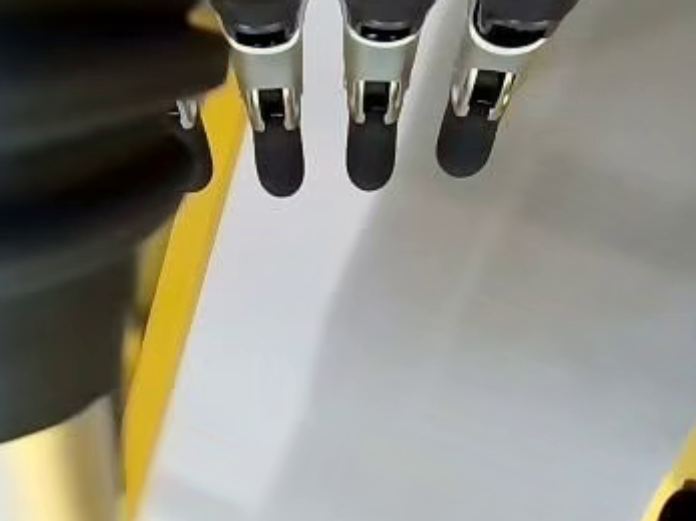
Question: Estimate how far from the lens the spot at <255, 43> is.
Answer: 0.145 m

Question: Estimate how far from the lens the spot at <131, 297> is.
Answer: 0.067 m

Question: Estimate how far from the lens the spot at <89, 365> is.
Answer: 0.064 m

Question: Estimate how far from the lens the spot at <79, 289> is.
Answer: 0.060 m

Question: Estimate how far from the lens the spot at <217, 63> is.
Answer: 0.064 m

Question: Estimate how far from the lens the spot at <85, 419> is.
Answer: 0.067 m

